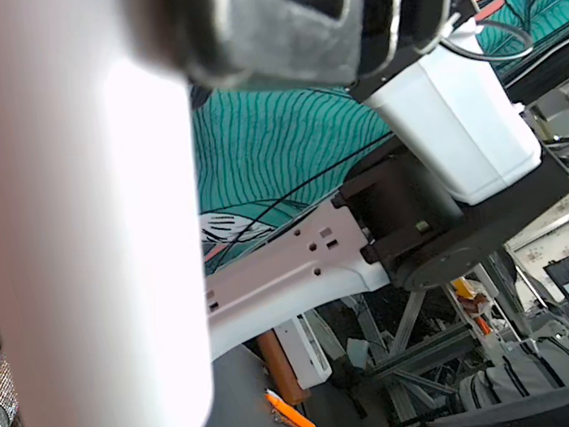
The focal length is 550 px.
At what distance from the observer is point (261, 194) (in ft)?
2.729

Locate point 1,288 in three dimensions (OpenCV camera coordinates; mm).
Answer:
(-26, 7, 46)

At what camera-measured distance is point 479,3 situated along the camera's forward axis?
72.1 cm

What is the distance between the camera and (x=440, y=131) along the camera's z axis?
1.055 feet

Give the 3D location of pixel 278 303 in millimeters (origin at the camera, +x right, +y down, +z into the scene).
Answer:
(-9, 65, 451)

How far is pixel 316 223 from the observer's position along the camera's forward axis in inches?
17.97

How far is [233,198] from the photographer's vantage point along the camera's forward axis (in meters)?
0.825

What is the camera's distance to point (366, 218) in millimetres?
442

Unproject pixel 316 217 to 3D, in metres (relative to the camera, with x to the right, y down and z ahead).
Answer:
(0.019, 0.002, 0.460)

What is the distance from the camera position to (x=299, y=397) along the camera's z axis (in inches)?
39.18

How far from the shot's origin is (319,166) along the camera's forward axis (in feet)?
2.706

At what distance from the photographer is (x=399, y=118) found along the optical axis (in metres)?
0.303
